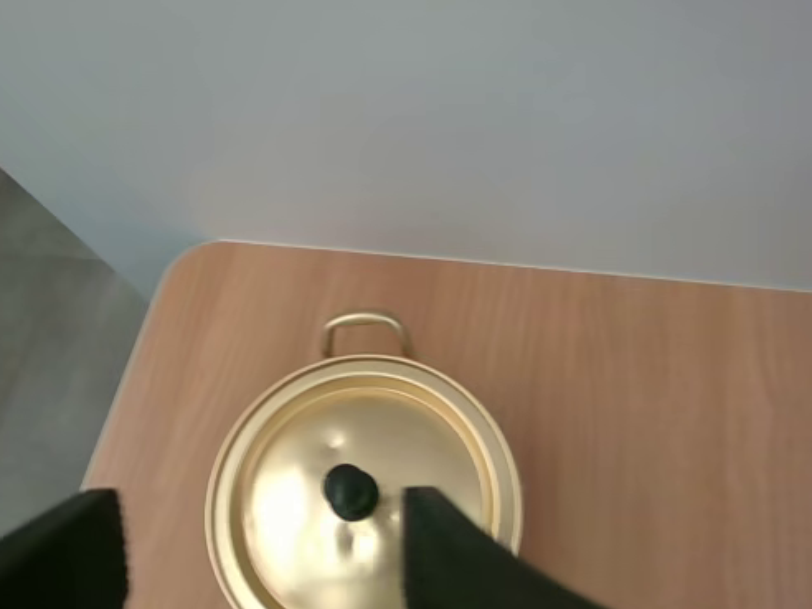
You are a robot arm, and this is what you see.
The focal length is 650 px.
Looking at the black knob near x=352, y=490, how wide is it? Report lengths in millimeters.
28 millimeters

